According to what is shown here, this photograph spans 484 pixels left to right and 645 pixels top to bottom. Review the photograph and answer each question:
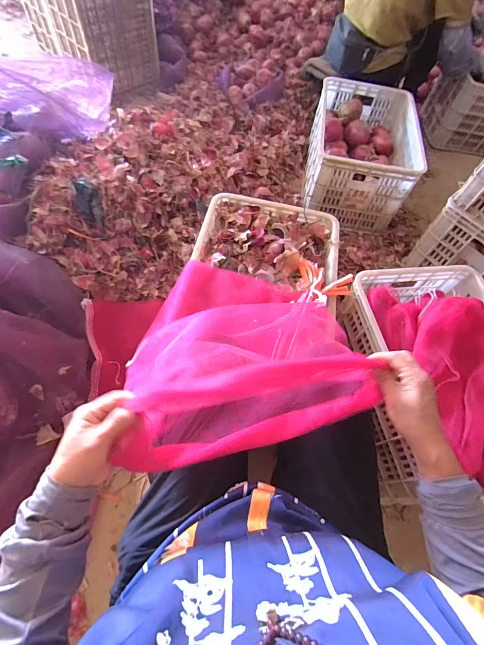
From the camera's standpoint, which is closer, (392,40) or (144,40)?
(392,40)

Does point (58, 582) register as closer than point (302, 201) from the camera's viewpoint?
Yes

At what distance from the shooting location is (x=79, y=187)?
85.0 centimetres

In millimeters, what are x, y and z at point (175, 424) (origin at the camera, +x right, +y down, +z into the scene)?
(-99, 152, 480)

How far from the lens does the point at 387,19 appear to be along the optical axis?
1.30 m

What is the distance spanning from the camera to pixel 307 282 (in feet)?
2.46

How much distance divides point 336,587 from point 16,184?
1.08m

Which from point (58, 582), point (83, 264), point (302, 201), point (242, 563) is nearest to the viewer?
point (242, 563)

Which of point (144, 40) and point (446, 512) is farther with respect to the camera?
point (144, 40)

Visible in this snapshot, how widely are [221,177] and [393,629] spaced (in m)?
1.16

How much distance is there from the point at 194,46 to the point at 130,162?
142.9 cm

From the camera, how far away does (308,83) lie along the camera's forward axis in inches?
67.92

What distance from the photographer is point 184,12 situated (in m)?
1.96

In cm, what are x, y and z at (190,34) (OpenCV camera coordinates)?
(-30.3, -170.5, 190.3)

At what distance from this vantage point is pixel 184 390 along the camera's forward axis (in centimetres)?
38.9

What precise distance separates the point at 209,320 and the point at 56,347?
1.366ft

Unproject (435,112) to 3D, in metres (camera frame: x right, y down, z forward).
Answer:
(1.035, -1.120, 1.719)

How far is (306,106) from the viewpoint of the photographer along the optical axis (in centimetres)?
166.7

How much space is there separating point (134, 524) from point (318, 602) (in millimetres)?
333

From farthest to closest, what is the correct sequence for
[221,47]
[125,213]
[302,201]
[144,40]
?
1. [221,47]
2. [144,40]
3. [302,201]
4. [125,213]

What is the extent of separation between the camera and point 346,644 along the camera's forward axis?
0.673 feet

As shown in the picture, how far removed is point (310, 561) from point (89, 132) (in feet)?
4.44

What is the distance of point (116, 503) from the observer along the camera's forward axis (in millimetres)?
770
